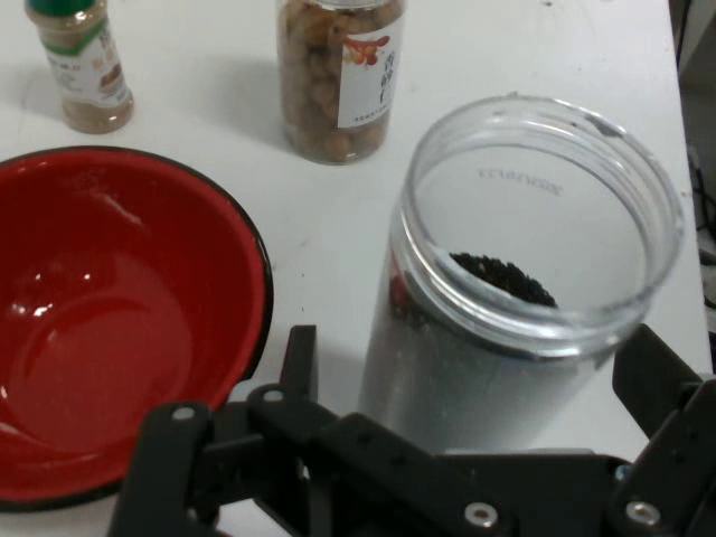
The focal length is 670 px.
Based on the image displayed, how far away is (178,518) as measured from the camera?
98 mm

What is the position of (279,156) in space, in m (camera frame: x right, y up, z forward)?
(-0.045, 0.064, 0.385)

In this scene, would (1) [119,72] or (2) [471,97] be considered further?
(2) [471,97]

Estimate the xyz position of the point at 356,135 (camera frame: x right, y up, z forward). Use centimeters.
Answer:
(-0.1, 7.2, 36.7)

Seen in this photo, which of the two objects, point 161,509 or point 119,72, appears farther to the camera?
point 119,72

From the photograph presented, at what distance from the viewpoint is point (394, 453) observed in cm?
10.7

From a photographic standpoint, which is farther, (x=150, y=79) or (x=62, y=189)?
(x=150, y=79)

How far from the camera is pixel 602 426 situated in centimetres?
31.0

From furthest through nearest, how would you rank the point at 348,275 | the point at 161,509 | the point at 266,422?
the point at 348,275 → the point at 266,422 → the point at 161,509

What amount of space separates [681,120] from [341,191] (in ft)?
0.72

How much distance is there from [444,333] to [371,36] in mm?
200

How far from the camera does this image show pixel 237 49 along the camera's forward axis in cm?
42.9

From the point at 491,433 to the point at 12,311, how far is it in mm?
228

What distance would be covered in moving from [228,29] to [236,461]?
36.9 cm

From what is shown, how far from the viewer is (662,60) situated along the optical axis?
1.476 ft

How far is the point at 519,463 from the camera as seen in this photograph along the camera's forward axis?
11.4 centimetres

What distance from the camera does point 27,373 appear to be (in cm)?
30.2

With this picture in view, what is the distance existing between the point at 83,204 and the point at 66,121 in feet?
0.34

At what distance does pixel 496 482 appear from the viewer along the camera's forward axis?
0.11 metres

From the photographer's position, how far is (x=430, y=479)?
10.0cm

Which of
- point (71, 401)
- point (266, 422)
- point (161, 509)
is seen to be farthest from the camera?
point (71, 401)

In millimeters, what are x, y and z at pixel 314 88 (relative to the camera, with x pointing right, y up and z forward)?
(-22, 90, 341)

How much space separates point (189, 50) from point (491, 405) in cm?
33.5
